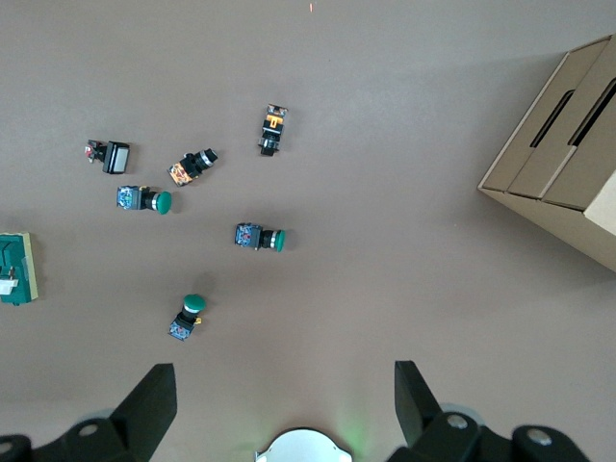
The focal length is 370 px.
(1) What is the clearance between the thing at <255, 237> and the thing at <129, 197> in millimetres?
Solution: ~112 millimeters
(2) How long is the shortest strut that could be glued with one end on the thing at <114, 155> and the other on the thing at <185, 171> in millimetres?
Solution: ~71 millimeters
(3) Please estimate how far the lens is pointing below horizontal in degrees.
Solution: ~78 degrees
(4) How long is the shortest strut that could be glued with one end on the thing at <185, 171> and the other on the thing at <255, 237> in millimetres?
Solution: ~97 millimeters
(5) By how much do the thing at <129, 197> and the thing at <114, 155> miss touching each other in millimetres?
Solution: ~20 millimeters
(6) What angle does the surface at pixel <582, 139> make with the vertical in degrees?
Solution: ~2 degrees
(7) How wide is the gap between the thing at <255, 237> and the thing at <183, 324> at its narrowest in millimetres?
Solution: ~121 millimeters
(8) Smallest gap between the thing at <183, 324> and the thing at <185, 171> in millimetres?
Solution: ~190 millimeters
